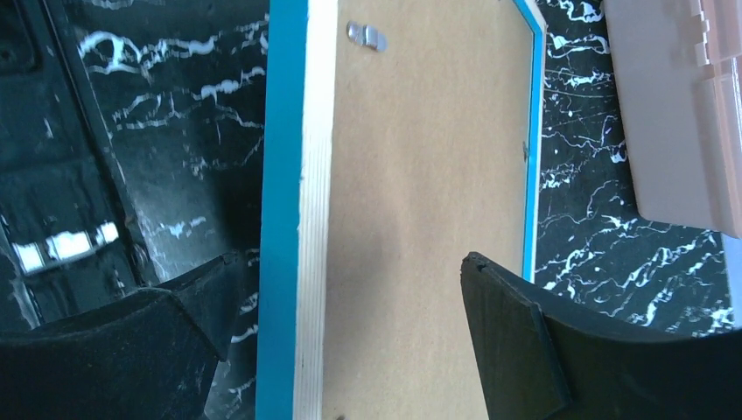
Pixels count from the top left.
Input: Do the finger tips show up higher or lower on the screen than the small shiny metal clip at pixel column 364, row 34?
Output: lower
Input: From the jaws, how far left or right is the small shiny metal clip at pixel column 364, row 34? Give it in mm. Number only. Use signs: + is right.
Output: 6
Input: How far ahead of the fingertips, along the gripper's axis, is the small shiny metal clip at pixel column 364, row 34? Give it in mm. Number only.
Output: 81
